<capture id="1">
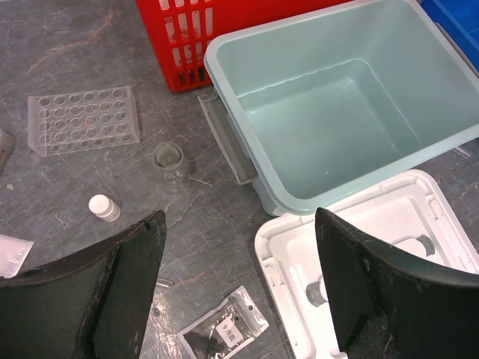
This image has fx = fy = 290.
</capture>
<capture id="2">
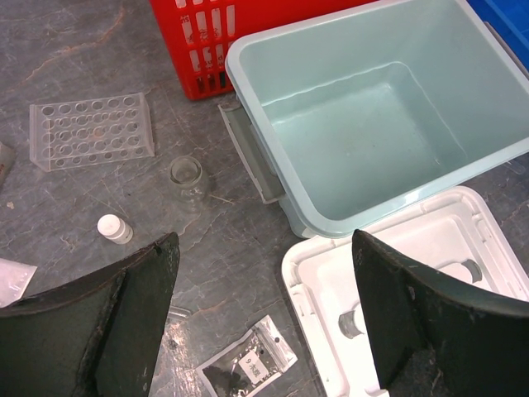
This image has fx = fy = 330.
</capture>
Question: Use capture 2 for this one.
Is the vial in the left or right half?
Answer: left

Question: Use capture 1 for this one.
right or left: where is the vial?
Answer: left

